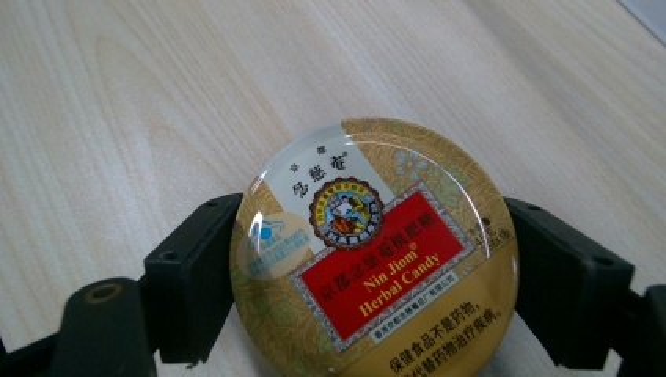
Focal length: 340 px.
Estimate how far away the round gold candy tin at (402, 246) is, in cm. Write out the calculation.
Actual size ~ 5.9 cm
Endpoints: (231, 246), (515, 246)
Size in the image = 515 - 231 = 284 px
Distance = focal length * actual size / size in the image = 340 * 5.9 / 284 = 7.1 cm
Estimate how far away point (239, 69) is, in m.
0.121
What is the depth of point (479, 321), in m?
0.067
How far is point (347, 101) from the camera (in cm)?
11.7
